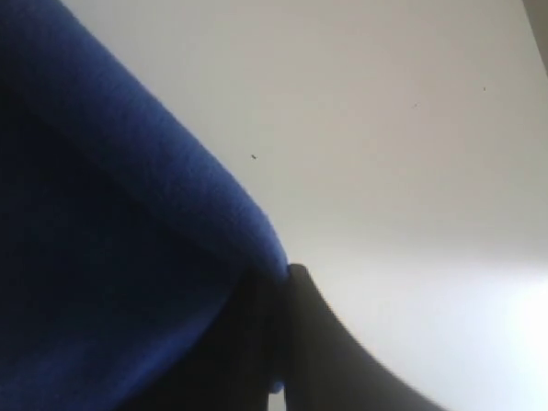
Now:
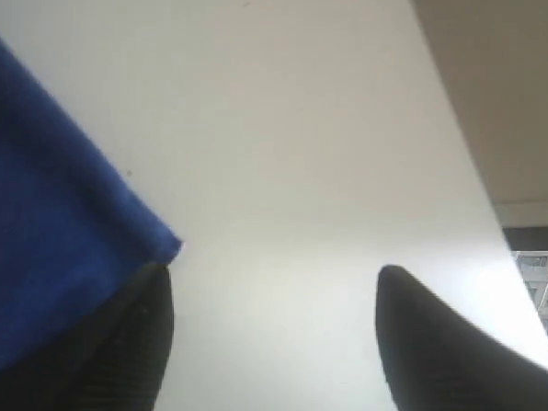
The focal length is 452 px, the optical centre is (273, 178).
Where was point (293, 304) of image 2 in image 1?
[405, 316]
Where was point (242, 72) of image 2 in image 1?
[374, 53]
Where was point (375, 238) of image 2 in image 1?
[489, 251]
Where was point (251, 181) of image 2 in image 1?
[373, 176]
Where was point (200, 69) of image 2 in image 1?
[334, 46]
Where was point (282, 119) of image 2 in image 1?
[409, 110]
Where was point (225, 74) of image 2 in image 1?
[358, 54]
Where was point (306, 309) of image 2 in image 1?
[417, 323]
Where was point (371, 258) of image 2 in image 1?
[483, 273]
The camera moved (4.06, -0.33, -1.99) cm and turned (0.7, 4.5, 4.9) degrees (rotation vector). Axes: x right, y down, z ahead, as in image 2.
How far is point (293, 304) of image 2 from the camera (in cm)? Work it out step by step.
Match in image 1: (405, 316)
Lens distortion: small
Without the rotation = (405, 316) rotated by (-0.7, -4.5, -4.9) degrees = (379, 309)
Shift in x = 379 - 293 = 86 px
Pixels from centre = 379 - 273 = 106 px
Depth = (focal length * move right - pixels from centre * move ahead) / shift = (452 * 4.06 - 106 * (-1.99)) / 86 = (1835.12 - (-210.94)) / 86 = 2046.06 / 86 = 23.8 cm
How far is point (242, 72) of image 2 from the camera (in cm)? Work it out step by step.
Match in image 1: (374, 53)
Lens distortion: small
Without the rotation = (374, 53) rotated by (-0.7, -4.5, -4.9) degrees = (327, 54)
Shift in x = 327 - 242 = 85 px
Pixels from centre = 327 - 273 = 54 px
Depth = (focal length * move right - pixels from centre * move ahead) / shift = (452 * 4.06 - 54 * (-1.99)) / 85 = (1835.12 - (-107.46)) / 85 = 1942.58 / 85 = 22.9 cm
